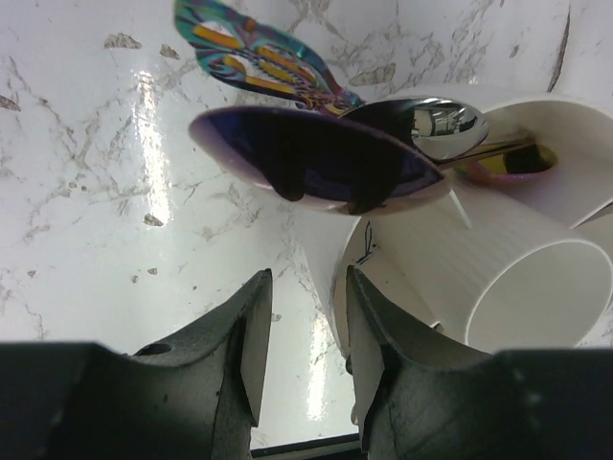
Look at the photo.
- Tell me how far into the scene point 196,355 sits, measured from the camera. [cm] Return JSON.
- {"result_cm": 6.8}
- Compare the depth of point 230,316 and point 583,259. Which is farther? Return JSON.
- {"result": "point 583,259"}
- What's the as-the-crow-flies distance from point 405,251 to point 583,259? [cm] Return JSON.
- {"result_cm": 6.9}
- Next: point 214,299 or point 533,294, which is closer to the camera? Return JSON.
- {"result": "point 533,294"}
- Estimate the camera's range to point 405,251. [cm] Return JSON.
- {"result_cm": 17.8}
- Checking: how far is point 548,341 from my camera right now? [cm] Return JSON.
- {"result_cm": 15.3}
